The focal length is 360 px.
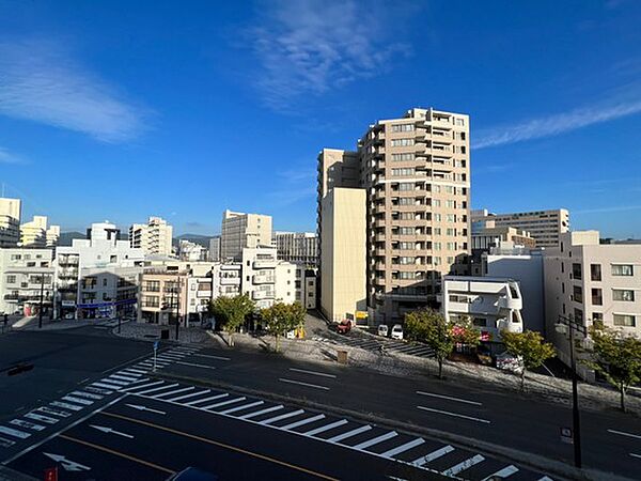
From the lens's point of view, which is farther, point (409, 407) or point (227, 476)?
point (409, 407)

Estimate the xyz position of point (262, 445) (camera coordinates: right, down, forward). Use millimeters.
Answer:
(-2852, 10022, 17500)

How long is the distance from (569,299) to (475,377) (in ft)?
48.8

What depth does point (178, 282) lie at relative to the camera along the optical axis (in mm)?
52188

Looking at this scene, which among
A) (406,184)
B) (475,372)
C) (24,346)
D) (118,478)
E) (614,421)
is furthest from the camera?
(406,184)

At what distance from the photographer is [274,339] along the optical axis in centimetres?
4709

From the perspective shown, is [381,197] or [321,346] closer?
[321,346]

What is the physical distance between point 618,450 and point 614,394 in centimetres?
1289

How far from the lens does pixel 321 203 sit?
78875mm

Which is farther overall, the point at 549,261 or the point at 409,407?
the point at 549,261

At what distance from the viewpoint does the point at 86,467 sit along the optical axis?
607 inches

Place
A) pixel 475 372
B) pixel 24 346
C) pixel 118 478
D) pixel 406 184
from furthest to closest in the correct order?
pixel 406 184, pixel 24 346, pixel 475 372, pixel 118 478

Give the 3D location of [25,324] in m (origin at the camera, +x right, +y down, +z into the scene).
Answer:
(-45.17, 12.82, 54.62)

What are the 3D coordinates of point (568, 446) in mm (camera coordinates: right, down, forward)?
(12820, 10614, 18438)

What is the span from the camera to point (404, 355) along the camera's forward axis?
1566 inches

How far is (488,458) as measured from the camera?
55.2 ft

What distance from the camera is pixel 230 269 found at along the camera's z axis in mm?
58906

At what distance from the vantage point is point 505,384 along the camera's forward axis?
98.7ft

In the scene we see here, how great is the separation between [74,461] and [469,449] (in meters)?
18.4

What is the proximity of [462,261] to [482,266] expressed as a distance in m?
5.42

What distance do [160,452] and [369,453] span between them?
973 centimetres

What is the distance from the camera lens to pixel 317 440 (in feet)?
59.4

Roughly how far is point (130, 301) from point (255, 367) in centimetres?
4679
